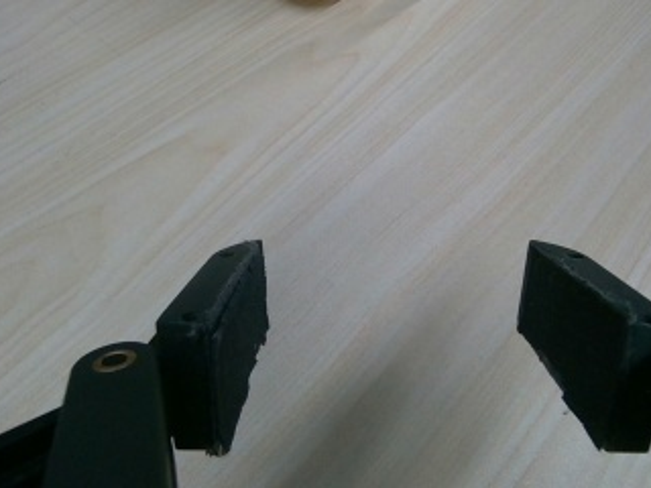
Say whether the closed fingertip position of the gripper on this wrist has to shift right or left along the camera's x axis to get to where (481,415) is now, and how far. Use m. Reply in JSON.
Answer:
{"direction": "right", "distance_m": 0.033}

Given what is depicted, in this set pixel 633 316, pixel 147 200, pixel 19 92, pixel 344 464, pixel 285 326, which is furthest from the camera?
pixel 19 92

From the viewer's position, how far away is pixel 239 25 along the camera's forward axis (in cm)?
22.6

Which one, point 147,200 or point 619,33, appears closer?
point 147,200

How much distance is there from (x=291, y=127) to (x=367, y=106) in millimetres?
35

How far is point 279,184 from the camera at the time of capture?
182 mm

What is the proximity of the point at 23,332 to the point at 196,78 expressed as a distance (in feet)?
0.418

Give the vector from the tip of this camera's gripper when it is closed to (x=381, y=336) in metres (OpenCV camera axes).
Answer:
(0.002, 0.025, 0.040)

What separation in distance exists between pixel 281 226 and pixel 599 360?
0.122 meters

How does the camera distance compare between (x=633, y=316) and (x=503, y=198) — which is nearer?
(x=633, y=316)

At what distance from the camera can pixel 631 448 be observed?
7.0 centimetres

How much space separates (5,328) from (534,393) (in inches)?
7.18

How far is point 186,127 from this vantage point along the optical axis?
198 millimetres

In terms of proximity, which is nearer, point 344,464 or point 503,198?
point 344,464

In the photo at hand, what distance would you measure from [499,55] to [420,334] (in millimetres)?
146

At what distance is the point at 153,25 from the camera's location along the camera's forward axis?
0.749ft

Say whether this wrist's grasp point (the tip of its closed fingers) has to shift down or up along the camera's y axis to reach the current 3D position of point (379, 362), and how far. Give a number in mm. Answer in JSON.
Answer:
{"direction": "down", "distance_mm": 33}

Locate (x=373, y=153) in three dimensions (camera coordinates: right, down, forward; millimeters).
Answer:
(21, -38, 187)

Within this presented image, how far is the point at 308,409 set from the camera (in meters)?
0.143

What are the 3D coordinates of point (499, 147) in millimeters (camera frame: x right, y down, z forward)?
(75, -42, 185)

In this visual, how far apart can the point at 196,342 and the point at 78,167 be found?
0.152 m

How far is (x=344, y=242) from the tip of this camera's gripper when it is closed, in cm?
5.8

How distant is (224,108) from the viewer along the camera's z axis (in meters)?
0.201

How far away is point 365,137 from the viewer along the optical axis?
191mm

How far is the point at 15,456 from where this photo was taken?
64 millimetres

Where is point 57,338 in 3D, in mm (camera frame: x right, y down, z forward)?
(-92, 33, 158)

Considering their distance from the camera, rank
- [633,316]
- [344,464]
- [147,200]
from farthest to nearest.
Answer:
[147,200] → [344,464] → [633,316]
